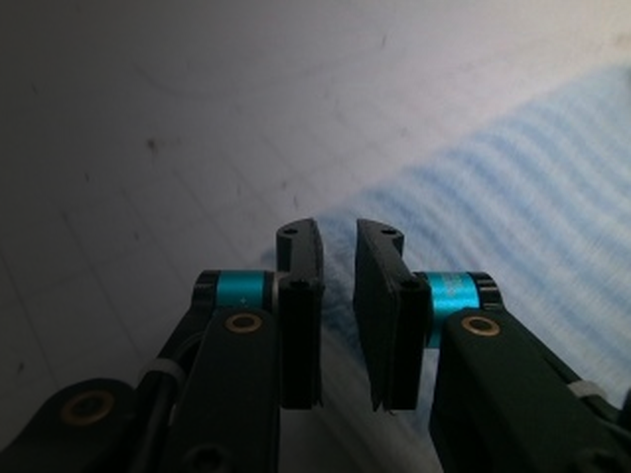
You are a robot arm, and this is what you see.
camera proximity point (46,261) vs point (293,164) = point (46,261)
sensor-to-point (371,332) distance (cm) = 9
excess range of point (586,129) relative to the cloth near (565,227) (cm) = 4
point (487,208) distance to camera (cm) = 17
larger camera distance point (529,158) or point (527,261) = point (529,158)
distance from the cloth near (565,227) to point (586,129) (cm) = 8
